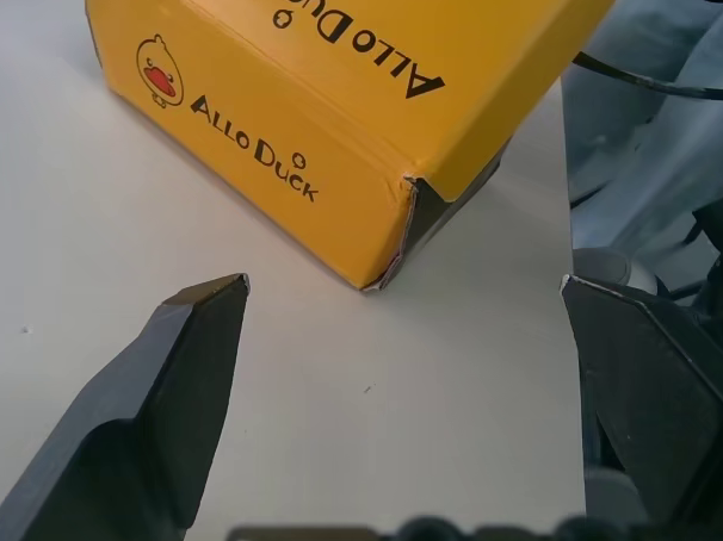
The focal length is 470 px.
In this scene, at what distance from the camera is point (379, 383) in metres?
0.186

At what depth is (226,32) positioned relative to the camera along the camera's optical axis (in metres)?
0.174

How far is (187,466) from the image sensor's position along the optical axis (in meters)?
0.072

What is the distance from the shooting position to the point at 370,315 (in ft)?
0.664

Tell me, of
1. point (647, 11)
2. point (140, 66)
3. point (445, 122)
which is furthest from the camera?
point (647, 11)

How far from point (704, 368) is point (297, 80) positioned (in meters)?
0.152

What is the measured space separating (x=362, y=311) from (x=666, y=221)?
30.08 inches

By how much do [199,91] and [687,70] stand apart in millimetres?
693

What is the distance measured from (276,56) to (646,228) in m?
0.808

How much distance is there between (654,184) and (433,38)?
723 mm

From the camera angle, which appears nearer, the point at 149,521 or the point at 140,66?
the point at 149,521

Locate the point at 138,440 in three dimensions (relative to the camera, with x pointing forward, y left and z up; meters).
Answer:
(0.061, 0.029, -0.022)

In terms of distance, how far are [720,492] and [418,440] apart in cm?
12.4

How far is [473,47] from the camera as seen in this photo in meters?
0.166

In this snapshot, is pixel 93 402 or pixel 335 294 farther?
pixel 335 294

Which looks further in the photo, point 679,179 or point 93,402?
point 679,179

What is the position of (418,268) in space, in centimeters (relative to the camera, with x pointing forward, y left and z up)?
(22.6, -2.7, 0.1)

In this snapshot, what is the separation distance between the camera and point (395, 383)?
18.8 centimetres

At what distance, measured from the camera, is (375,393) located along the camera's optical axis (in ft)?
0.598

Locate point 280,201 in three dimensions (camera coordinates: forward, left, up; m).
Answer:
(0.206, 0.035, 0.030)

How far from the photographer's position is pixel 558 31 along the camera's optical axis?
17.0cm

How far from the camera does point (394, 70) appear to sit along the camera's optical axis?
0.168 meters

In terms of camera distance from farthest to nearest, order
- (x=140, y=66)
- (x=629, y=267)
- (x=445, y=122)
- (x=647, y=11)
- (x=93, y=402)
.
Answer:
(x=647, y=11) → (x=629, y=267) → (x=140, y=66) → (x=445, y=122) → (x=93, y=402)
